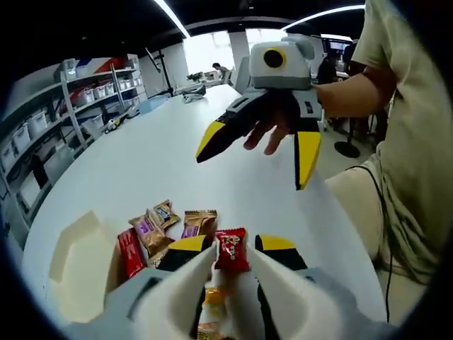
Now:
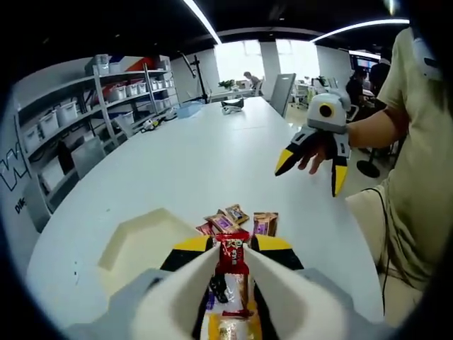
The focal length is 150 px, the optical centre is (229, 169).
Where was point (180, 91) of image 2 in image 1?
[148, 87]
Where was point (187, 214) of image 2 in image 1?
[118, 217]
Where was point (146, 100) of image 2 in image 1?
[114, 101]
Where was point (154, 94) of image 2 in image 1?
[123, 94]
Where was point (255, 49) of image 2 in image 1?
[224, 40]
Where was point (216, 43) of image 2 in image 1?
[184, 37]
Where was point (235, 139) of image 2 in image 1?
[187, 125]
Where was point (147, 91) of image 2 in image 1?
[115, 92]
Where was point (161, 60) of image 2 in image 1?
[128, 59]
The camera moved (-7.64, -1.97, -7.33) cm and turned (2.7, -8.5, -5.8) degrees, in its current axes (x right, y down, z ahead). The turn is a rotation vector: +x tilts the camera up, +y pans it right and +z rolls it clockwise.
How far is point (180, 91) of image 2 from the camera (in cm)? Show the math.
In image 1: (148, 87)
Lens distortion: too large to triangulate
Estimated depth ≈ 430.6 cm
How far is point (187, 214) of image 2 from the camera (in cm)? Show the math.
In image 1: (118, 217)
Lens distortion: too large to triangulate
Estimated depth ≈ 28.0 cm
